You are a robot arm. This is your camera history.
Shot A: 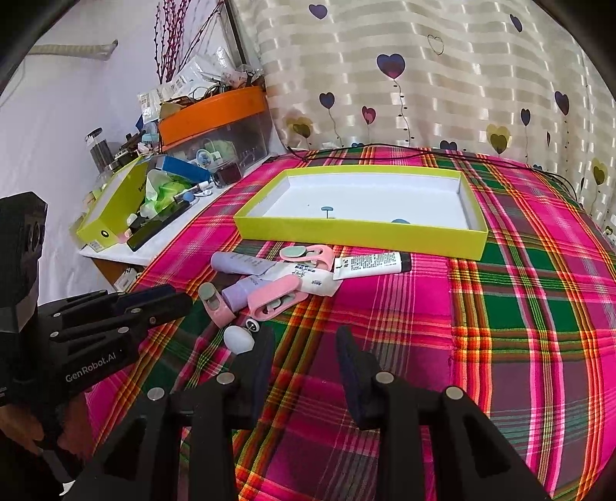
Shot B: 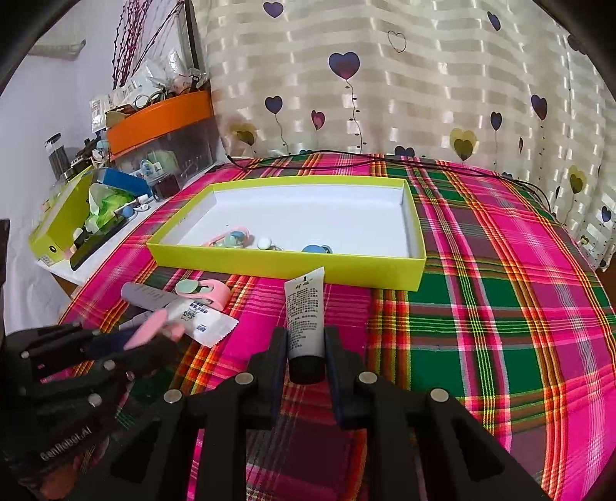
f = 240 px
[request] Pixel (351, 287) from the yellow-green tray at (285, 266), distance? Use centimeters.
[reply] 5.7
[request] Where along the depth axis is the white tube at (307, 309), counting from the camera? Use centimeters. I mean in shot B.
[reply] 12.6
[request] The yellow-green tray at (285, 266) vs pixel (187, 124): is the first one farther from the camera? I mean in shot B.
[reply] No.
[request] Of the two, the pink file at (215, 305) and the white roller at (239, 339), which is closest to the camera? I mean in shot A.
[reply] white roller
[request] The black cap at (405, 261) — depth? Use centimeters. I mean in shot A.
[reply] 18.9
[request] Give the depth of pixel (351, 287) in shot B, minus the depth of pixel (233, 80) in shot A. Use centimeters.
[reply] -21.5
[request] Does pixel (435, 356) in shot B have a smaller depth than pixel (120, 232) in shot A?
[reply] Yes.
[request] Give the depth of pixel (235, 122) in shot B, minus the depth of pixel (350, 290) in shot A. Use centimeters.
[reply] 25.8
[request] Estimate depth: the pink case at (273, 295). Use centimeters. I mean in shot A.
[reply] 18.6
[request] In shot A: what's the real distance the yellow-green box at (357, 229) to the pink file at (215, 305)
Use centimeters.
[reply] 15.0
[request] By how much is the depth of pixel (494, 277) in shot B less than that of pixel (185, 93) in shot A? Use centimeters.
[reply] 24.9
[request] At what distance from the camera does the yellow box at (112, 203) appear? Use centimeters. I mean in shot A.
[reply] 42.7
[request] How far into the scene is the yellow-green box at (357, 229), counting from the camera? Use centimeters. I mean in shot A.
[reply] 22.2
